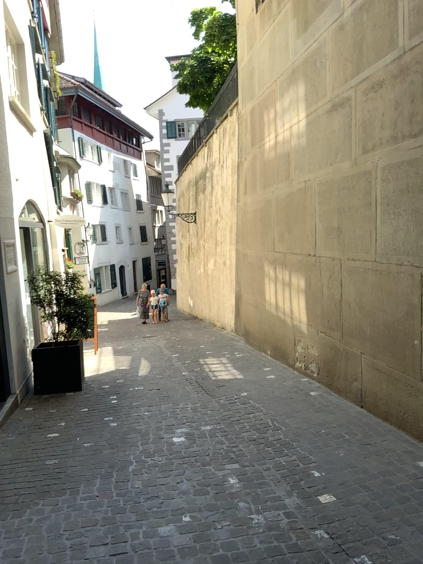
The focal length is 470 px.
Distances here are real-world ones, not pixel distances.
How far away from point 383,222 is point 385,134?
0.73 meters

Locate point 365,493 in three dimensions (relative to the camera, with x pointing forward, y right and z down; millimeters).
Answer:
(3010, 981, 1364)

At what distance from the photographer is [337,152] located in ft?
15.9

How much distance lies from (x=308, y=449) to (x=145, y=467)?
1.30 meters

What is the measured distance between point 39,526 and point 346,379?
10.6 ft

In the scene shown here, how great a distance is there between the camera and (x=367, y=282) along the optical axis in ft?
14.3

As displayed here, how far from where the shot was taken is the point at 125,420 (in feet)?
15.6

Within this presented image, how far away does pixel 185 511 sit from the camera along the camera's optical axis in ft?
9.63

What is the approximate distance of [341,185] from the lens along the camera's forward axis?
477 centimetres

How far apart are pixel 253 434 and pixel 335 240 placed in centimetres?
217

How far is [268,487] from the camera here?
321 cm

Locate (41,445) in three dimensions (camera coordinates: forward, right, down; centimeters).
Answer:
(423, -153, 148)

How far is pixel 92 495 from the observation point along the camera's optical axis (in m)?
3.19

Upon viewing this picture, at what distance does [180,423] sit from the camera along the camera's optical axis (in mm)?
4594

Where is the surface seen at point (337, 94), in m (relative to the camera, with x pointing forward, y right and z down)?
(4.79, 1.27, -1.89)

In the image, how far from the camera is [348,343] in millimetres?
4832

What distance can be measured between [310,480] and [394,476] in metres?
0.56
